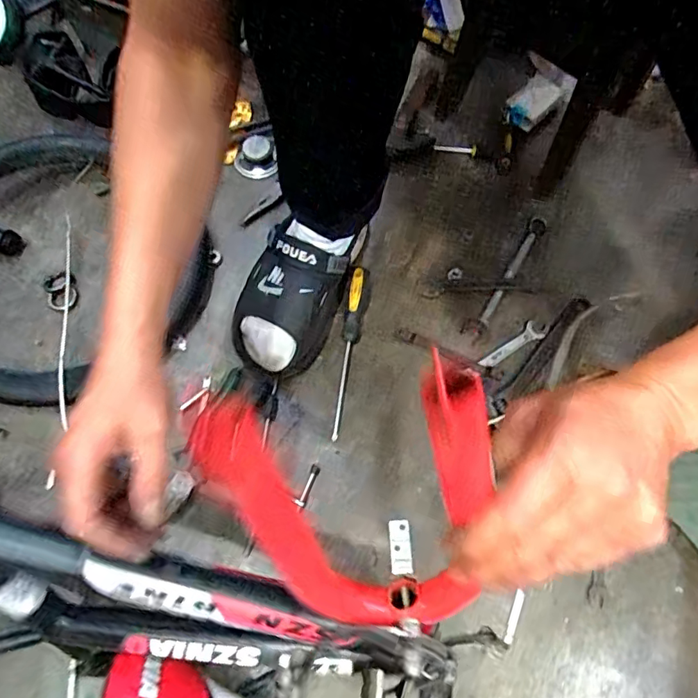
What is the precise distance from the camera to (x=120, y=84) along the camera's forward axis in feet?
1.217

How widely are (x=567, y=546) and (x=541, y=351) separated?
40.4cm

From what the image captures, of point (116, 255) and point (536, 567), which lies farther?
point (116, 255)

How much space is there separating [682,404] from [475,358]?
347mm

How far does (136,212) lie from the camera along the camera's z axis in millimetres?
374

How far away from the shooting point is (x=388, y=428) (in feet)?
2.001

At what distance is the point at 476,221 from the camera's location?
70.4cm

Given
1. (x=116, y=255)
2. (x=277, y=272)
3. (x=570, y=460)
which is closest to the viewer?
(x=570, y=460)

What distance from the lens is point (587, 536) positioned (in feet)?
0.853

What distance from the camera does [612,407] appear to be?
0.896ft

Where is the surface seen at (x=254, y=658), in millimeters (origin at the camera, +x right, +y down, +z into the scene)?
(-80, 263, 425)

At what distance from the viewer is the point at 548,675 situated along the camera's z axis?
0.521m

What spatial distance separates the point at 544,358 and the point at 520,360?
30 mm

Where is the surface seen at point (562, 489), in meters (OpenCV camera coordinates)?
(0.106, 0.070, 0.249)

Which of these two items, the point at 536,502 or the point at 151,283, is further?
the point at 151,283

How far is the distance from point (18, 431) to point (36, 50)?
575 mm

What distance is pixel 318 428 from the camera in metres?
0.607

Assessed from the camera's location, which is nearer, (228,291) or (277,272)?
(277,272)

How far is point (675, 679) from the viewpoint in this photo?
1.702ft

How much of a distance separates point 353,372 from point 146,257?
314 mm

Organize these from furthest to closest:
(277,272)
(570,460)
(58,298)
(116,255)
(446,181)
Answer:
1. (446,181)
2. (58,298)
3. (277,272)
4. (116,255)
5. (570,460)

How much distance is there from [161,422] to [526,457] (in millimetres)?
241

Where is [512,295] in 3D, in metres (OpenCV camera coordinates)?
(0.218, -0.071, 0.665)
